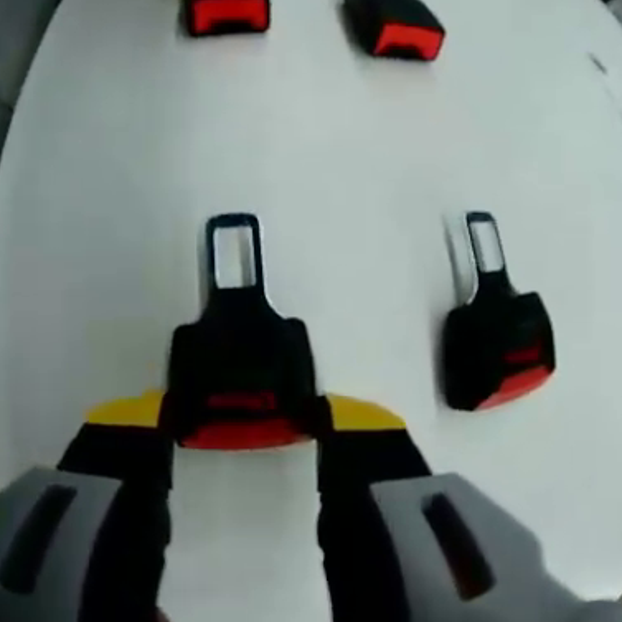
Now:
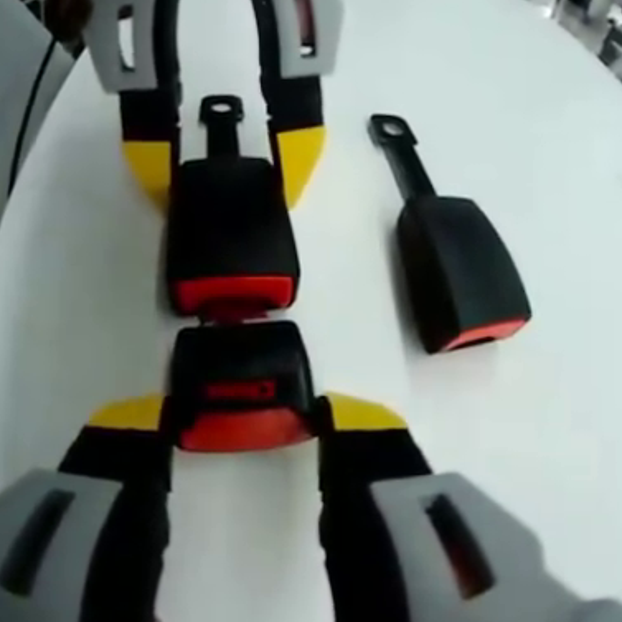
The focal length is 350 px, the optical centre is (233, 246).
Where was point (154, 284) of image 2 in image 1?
[174, 29]
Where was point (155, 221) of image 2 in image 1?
[174, 2]
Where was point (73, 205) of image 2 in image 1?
[110, 5]
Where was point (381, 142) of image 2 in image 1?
out of view
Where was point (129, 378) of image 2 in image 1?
[156, 74]
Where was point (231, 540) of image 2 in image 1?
[235, 167]
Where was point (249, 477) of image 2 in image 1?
[247, 119]
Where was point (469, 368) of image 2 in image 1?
[411, 79]
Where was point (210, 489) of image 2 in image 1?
[216, 129]
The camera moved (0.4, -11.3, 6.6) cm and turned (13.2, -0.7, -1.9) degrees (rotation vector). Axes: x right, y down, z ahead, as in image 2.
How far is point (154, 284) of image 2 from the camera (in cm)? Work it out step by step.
Same point in image 1: (174, 29)
Lens distortion: too large to triangulate
Depth ≈ 15.8 cm
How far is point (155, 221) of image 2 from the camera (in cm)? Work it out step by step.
Same point in image 1: (174, 2)
Lens distortion: too large to triangulate
Depth ≈ 17.6 cm
